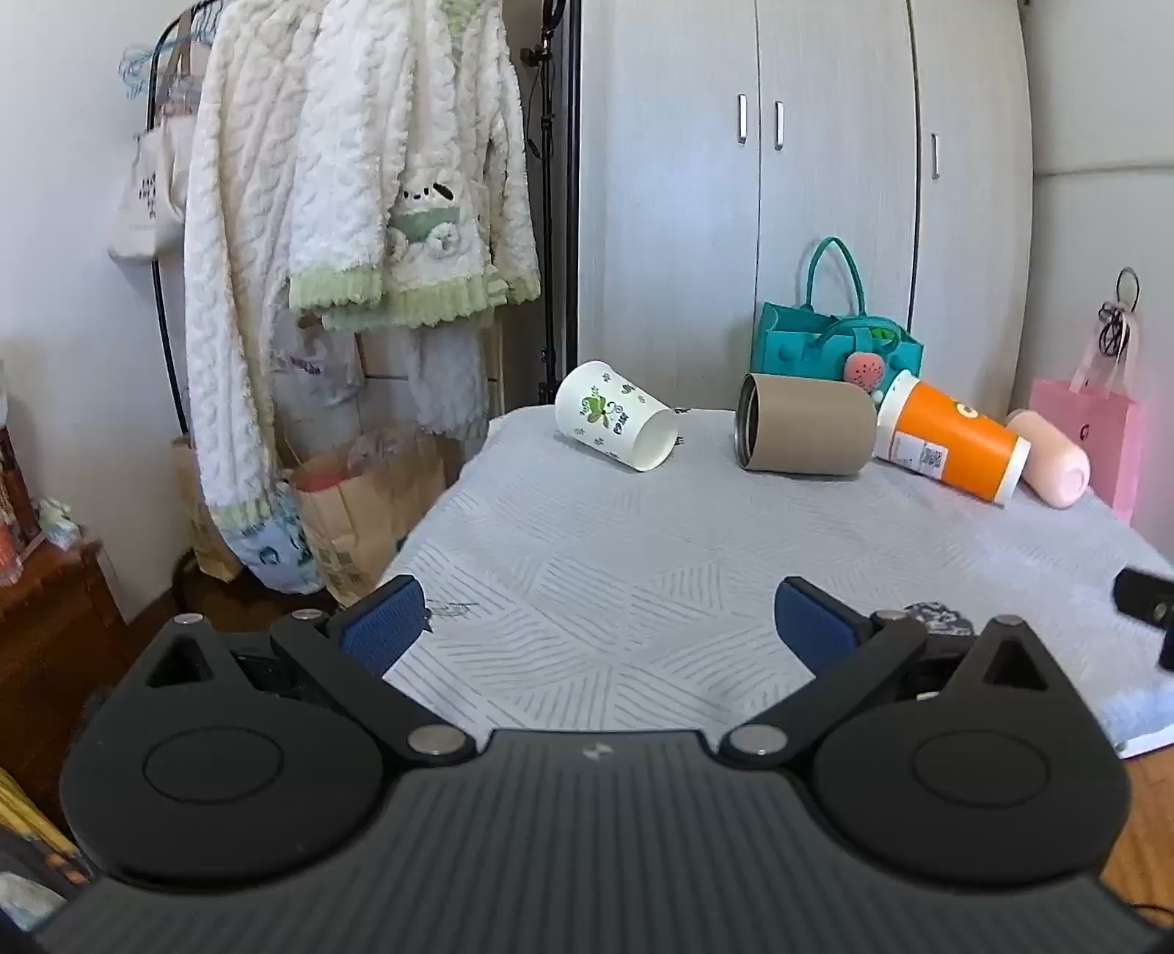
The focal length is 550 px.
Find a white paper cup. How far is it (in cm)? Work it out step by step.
Pixel: (601, 409)
Edge pixels: (563, 383), (667, 456)
Apparent size = sqrt((667 - 563)^2 + (456 - 383)^2) = 127 px
Real size: about 10.1 cm
Distance = focal length * real size / apparent size = 550 * 10.1 / 127 = 43.7 cm
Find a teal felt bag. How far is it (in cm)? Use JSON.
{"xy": [797, 343], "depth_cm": 83.7}
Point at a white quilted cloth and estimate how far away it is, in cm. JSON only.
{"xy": [596, 594], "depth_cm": 28.0}
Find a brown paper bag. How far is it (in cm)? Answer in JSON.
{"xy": [360, 518], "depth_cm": 93.8}
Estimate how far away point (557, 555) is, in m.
0.314
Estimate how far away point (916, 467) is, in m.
0.415
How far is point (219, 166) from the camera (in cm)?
61.5
